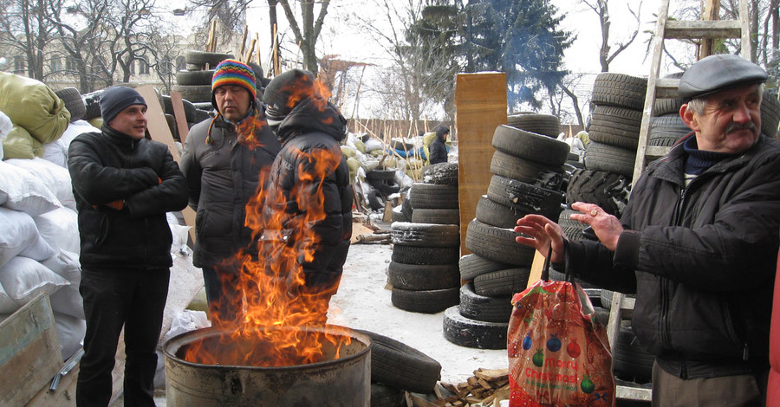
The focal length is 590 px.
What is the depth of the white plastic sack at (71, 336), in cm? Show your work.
Edge pixels: (54, 312), (65, 361)
Real size ≈ 34.8 cm
Size in pixels = √((65 - 54)² + (361 - 312)²) = 50 px
Distance = focal length · real size / size in pixels = 590 · 34.8 / 50 = 410.6 cm
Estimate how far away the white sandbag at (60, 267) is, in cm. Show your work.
Edge pixels: (41, 261), (77, 286)
Real size ≈ 30.8 cm
Size in pixels = √((77 - 41)² + (286 - 261)²) = 44 px
Distance = focal length · real size / size in pixels = 590 · 30.8 / 44 = 413.0 cm
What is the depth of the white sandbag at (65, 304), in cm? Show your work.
Edge pixels: (50, 302), (82, 302)
Real size ≈ 22.8 cm
Size in pixels = 82 - 50 = 32 px
Distance = focal length · real size / size in pixels = 590 · 22.8 / 32 = 420.4 cm
